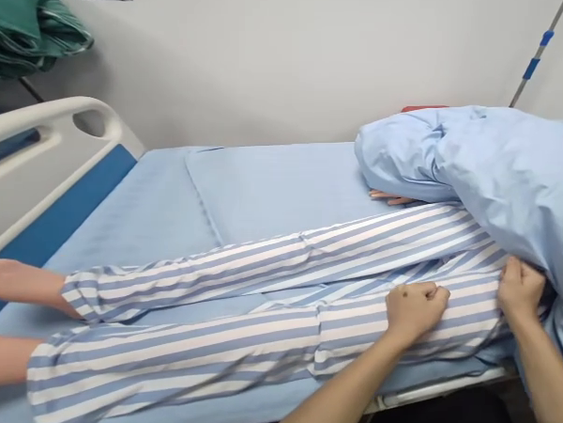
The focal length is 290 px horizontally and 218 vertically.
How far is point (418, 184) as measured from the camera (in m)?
0.59

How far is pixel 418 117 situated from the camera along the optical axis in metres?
0.61

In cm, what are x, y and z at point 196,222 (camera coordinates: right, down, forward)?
(-17.5, 2.7, 80.1)

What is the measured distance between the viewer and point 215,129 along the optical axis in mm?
1507

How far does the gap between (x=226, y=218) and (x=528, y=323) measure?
2.171 feet

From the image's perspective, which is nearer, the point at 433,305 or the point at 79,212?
the point at 433,305

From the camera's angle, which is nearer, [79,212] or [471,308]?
[471,308]

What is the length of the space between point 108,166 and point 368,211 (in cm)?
70.2

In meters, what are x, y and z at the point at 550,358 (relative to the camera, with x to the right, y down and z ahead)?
(0.308, 0.230, 0.279)

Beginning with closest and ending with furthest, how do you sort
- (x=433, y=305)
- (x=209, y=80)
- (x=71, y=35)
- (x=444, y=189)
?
(x=433, y=305), (x=444, y=189), (x=71, y=35), (x=209, y=80)

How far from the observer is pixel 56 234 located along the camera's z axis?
0.81 meters

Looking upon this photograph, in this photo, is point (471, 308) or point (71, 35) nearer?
point (471, 308)

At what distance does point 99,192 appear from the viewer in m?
0.93

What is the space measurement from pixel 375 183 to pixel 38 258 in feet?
2.35

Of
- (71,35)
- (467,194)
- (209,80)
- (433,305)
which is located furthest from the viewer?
(209,80)

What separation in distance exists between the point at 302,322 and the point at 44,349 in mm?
331

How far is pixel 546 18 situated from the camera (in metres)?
0.77

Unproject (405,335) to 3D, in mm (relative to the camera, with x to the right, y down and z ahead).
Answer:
(151, 198, 344)

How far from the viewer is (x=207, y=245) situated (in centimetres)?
73.7

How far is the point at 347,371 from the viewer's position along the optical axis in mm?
334

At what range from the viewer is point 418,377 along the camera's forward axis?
44.9 centimetres

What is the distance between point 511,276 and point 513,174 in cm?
19.7

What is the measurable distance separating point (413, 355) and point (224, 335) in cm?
27.7
